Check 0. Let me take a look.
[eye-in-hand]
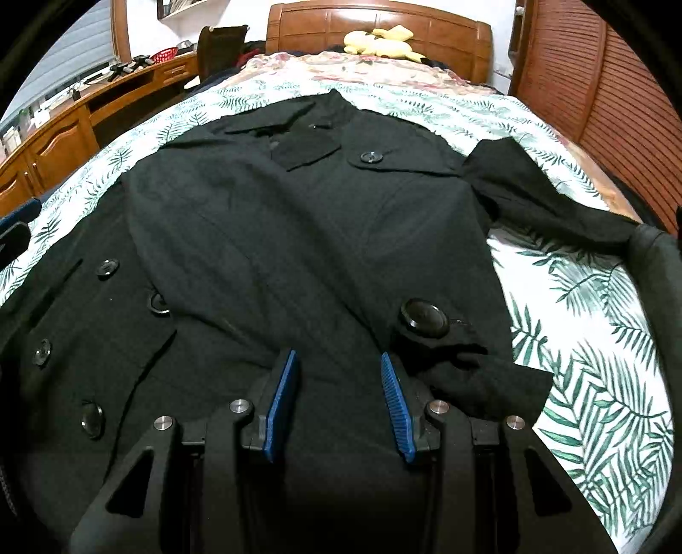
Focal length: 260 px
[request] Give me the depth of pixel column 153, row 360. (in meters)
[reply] 0.115 m
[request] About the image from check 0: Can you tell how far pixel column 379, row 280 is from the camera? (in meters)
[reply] 0.152 m
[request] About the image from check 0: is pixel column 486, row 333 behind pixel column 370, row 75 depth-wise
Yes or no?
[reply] no
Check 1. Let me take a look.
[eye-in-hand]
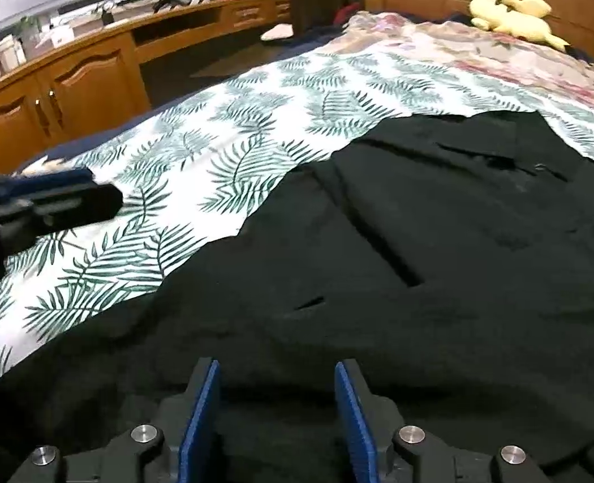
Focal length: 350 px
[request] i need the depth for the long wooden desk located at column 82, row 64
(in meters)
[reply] 0.816 m
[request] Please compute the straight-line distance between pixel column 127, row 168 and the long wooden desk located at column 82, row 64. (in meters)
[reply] 0.761 m
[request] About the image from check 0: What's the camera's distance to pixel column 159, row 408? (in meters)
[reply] 0.101 m
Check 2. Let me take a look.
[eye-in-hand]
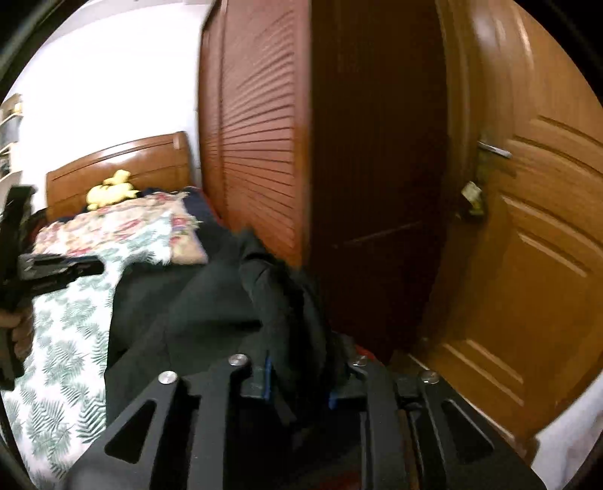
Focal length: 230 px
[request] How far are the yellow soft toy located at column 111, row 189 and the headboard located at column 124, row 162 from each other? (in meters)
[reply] 0.276 m
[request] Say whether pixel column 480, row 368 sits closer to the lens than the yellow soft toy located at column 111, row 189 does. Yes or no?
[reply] yes
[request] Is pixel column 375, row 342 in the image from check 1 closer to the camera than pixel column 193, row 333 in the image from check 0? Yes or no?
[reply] no
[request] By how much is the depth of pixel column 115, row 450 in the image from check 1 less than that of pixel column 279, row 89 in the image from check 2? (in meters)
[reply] 0.369 m
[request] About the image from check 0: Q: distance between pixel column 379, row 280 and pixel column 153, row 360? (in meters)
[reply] 0.139 m
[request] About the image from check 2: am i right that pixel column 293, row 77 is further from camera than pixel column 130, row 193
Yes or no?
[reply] no
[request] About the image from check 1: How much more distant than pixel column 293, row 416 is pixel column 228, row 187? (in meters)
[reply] 0.174 m
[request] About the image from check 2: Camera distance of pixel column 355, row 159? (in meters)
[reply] 0.513 m
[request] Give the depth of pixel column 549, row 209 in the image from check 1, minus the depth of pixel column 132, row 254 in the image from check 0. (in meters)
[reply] 0.090 m
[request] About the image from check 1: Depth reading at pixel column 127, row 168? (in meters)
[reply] 0.392 m
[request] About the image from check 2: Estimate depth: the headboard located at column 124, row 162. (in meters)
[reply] 1.382 m
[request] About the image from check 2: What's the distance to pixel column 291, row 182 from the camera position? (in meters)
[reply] 0.507 m
